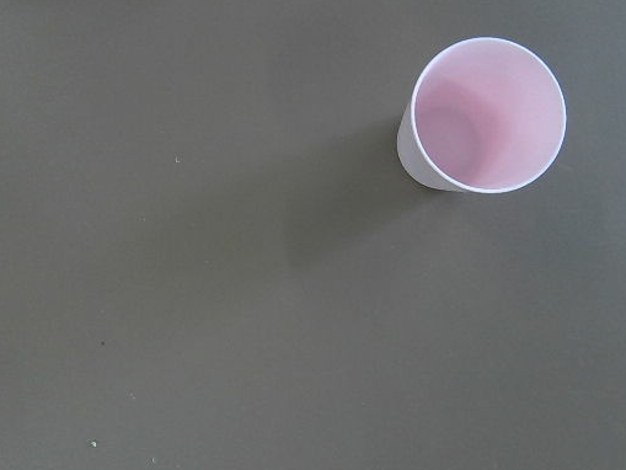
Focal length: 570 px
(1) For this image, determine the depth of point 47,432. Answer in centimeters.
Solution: 34.0cm
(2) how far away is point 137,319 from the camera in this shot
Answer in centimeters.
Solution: 34.4cm
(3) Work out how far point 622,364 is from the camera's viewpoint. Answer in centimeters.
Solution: 36.6cm
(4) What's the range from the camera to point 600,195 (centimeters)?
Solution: 36.7cm
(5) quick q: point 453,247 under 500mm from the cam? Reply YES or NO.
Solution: YES
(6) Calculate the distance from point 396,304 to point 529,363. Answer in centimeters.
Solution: 8.9cm
